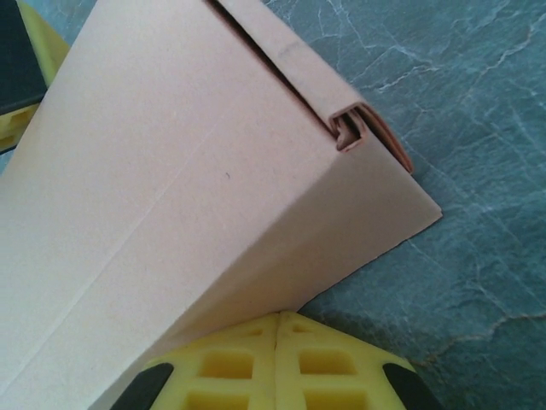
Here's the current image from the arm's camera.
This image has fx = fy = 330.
Input: Am I to the right of the salmon-orange thin cardboard paper box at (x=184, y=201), meaning I should slide left? True or false?
Output: True.
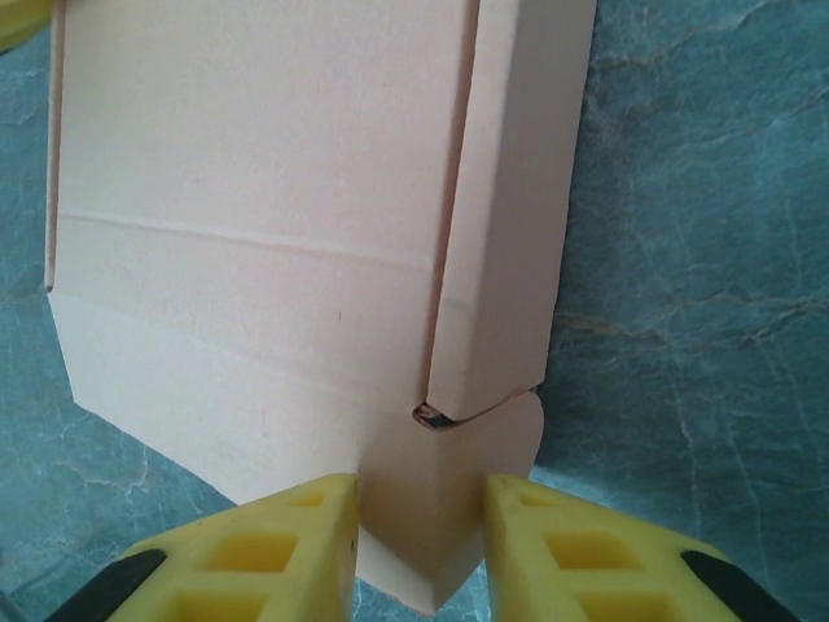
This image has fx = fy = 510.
Input: Am I to the right of the salmon-orange thin cardboard paper box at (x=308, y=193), meaning I should slide left? True or false?
Output: True.
